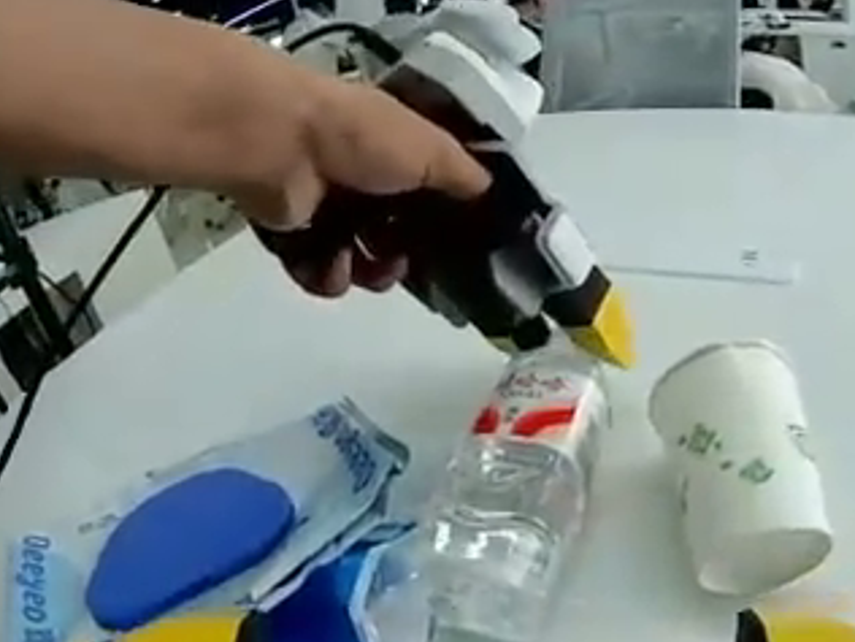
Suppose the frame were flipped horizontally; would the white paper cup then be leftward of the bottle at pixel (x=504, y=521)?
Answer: Yes.
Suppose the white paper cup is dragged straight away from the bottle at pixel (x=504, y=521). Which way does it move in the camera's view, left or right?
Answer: Right.
